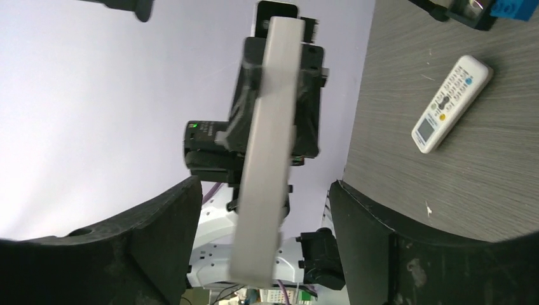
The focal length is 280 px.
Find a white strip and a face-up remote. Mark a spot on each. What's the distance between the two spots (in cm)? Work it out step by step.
White strip: pixel (266, 168), depth ≈ 12.7 cm
Face-up remote: pixel (470, 74), depth ≈ 32.2 cm
Difference in the image plane ≈ 25.9 cm
Depth difference = 32.2 − 12.7 = 19.5 cm
Distance = √(difference in the image plane² + depth difference²) = √(25.9² + 19.5²) = 32.4 cm
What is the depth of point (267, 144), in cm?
13.2
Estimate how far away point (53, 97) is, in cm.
68.1
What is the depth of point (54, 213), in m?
0.741
